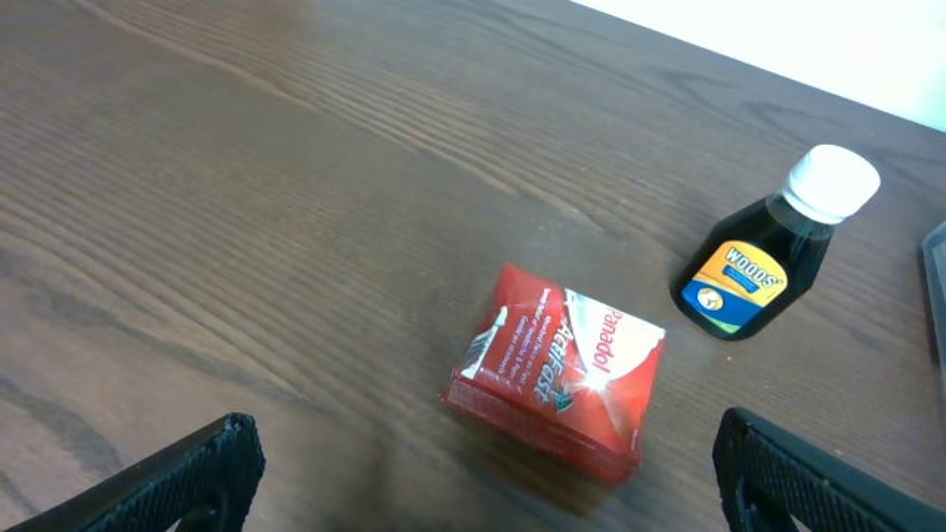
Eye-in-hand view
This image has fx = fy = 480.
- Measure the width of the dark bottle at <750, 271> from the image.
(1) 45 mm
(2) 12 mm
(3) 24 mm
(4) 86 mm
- 1
